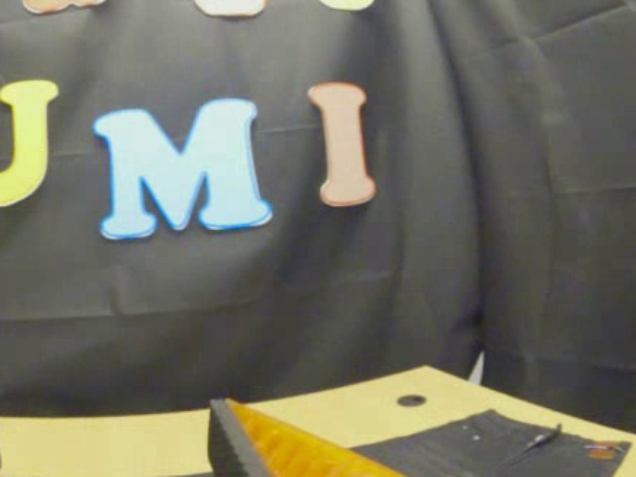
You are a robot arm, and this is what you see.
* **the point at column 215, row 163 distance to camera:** 112.0 centimetres
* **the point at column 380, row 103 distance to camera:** 121.4 centimetres
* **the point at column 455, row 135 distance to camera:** 121.0 centimetres
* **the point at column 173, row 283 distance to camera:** 105.8 centimetres
